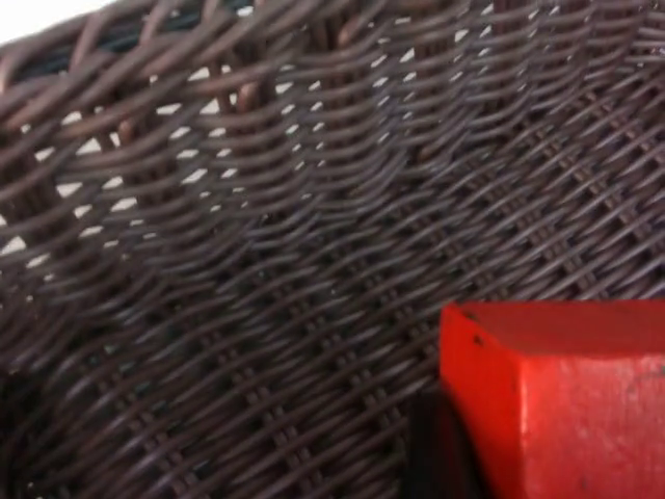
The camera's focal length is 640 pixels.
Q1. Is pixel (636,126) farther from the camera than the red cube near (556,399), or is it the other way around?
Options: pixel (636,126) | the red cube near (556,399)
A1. pixel (636,126)

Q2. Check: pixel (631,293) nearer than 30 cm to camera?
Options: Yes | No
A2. Yes

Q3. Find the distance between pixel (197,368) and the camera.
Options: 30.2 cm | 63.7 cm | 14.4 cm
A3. 14.4 cm

